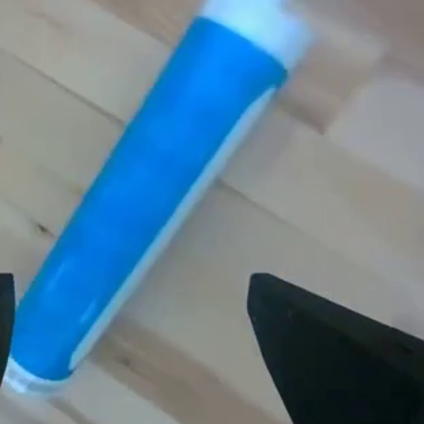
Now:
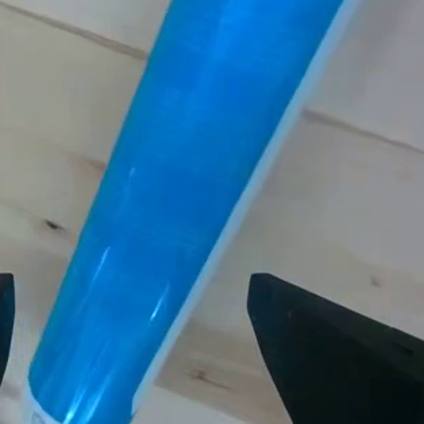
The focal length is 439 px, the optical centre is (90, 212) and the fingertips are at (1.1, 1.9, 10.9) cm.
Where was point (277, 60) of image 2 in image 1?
[198, 143]
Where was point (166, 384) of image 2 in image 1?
[100, 363]
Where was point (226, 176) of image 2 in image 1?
[155, 215]
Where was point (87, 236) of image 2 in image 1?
[61, 243]
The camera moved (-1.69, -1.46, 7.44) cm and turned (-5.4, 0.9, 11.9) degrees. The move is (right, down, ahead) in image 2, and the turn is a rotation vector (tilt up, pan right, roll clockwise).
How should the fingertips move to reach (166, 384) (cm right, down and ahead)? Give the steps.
Same point in image 1: (100, 363)
Lens distortion: small
With the camera's turn undone = (100, 363) rotated by (5.4, -0.9, -11.9) degrees = (119, 314)
Shift in y = 314 − 384 = -70 px
Pixels from centre = 314 − 212 = 102 px
Depth = (focal length × move down − pixels from centre × move ahead) / shift = (439 × (-1.46) − 102 × 7.44) / (-70) = (-640.94 − 758.88) / (-70) = -1399.82 / (-70) = 20.0 cm
Right of the camera = (x − centre x) × depth / focal length = (166 − 90) × 20.0 / 439 = 3.5 cm
Down from the camera = (y − centre y) × depth / focal length = (384 − 212) × 20.0 / 439 = 7.8 cm
Offset = (right, down, depth) − fingertips = (3.5, 7.8, 20.0) − (1.1, 1.9, 10.9) = (2.4, 5.9, 9.1) cm
Between the fingers? no
